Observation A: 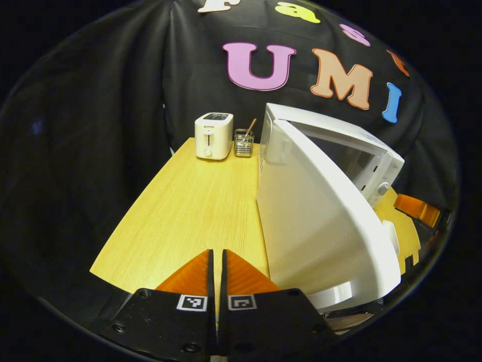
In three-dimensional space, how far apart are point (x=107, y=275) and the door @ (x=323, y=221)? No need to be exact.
About 380 mm
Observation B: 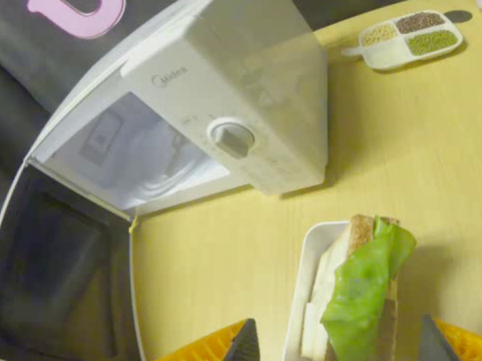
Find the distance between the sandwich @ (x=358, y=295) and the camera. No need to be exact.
About 142 mm
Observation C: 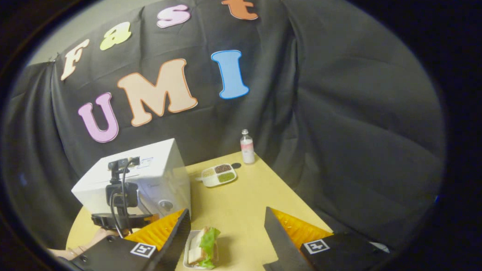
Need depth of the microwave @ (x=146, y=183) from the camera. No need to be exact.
About 308 mm
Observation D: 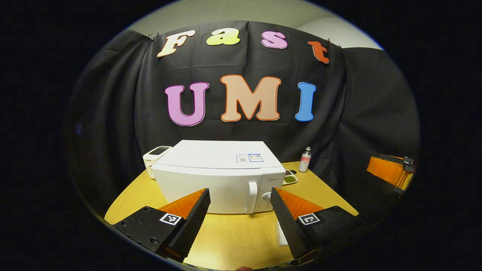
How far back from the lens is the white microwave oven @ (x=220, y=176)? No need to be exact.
About 297 mm
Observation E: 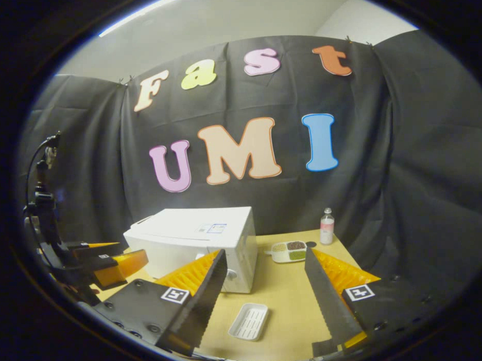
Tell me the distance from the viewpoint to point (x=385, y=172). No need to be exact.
About 617 mm
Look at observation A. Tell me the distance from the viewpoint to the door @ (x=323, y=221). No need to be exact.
About 134 mm
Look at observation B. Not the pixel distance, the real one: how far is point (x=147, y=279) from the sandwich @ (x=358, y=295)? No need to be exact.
About 440 mm
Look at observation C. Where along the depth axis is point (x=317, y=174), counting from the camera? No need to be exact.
About 852 mm
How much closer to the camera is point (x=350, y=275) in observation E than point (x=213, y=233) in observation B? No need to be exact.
368 mm
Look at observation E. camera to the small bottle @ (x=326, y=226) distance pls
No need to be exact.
About 594 mm
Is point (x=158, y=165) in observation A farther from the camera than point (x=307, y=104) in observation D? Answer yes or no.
Yes
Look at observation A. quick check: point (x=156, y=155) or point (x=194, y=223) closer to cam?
Point (x=194, y=223)
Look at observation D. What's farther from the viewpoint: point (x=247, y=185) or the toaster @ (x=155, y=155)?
The toaster @ (x=155, y=155)
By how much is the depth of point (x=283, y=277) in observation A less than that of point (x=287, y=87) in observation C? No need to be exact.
629 mm
